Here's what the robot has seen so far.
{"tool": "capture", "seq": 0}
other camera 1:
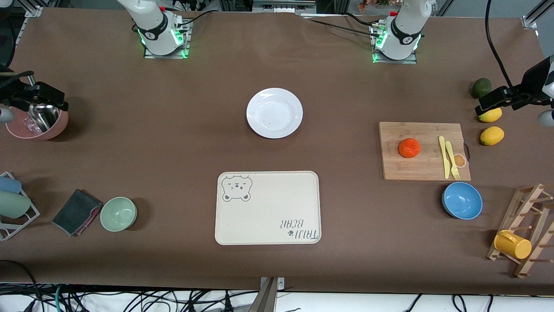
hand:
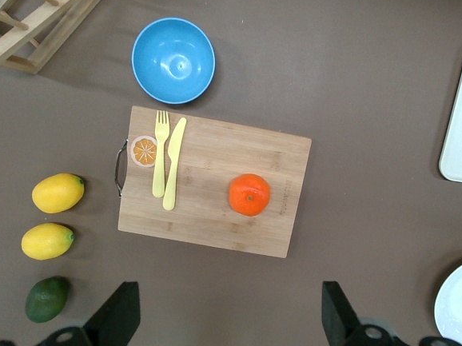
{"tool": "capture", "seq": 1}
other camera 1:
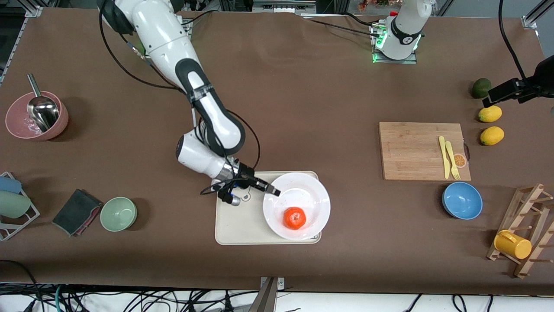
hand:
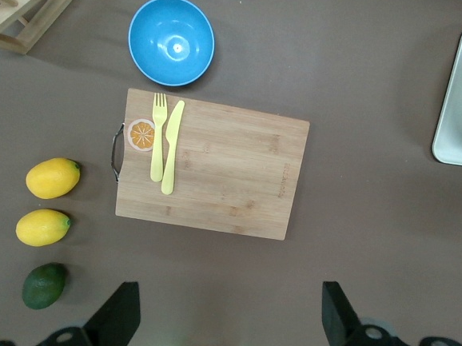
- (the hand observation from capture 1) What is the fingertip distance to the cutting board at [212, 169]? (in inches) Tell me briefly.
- 16.8 inches.
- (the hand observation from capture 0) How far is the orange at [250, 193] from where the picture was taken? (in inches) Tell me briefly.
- Roughly 20.8 inches from the viewpoint.
